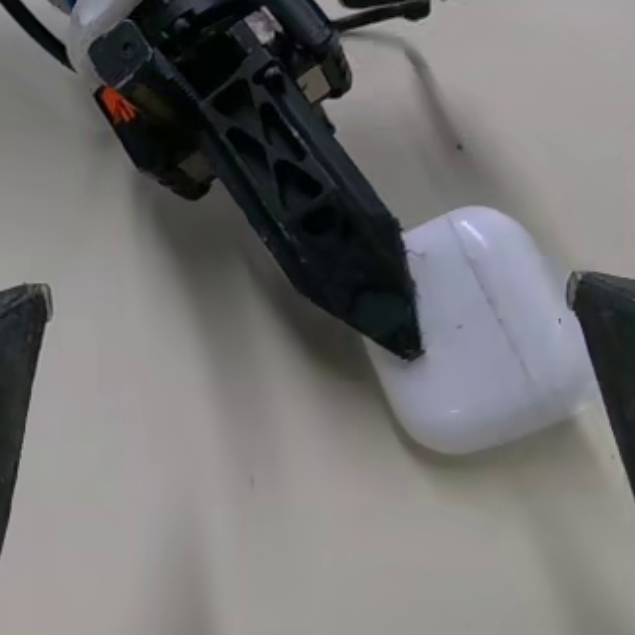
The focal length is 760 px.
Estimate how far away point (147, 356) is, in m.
0.21
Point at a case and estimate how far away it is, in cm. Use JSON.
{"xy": [493, 333], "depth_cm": 18.4}
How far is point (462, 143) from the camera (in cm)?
25.8
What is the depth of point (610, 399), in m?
0.09
